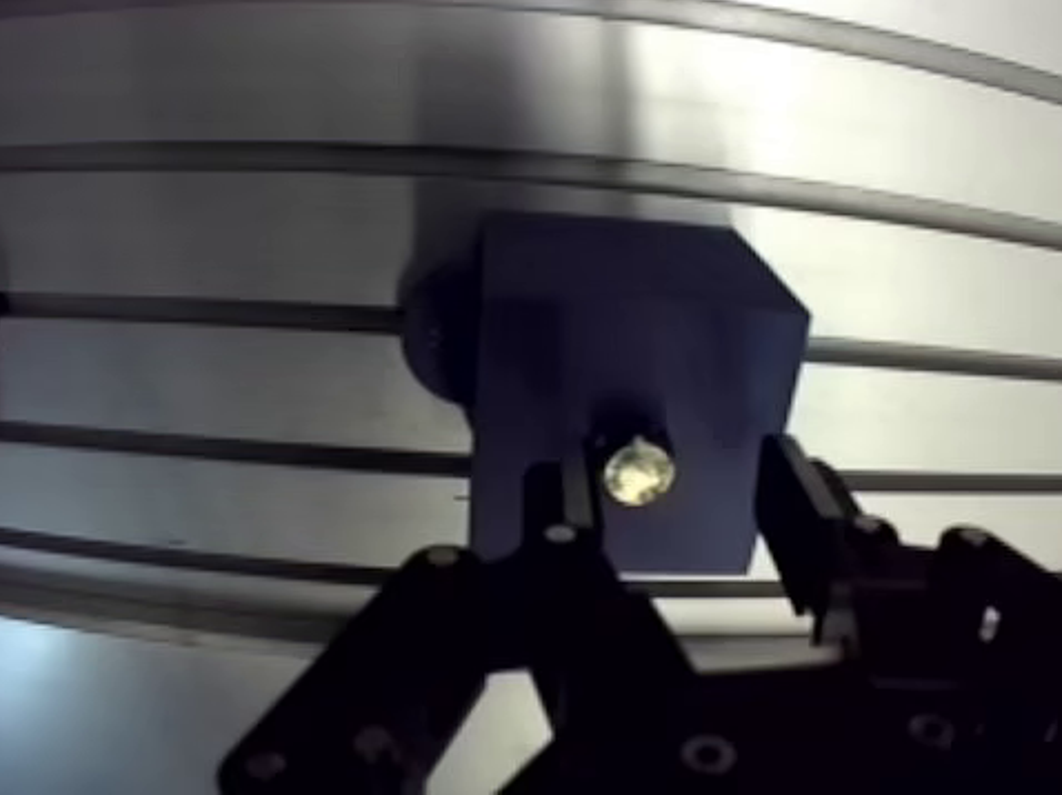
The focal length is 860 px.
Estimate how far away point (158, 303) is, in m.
0.256
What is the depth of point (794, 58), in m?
0.223
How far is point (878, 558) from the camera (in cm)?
12.5
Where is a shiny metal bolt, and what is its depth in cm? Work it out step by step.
Location: (640, 465)
Edges: (614, 498), (663, 449)
Apparent size = √((663 − 614)² + (498 − 449)²) = 69 px
True size ≈ 1.6 cm
Distance = focal length × true size / apparent size = 860 × 1.6 / 69 = 19.9 cm
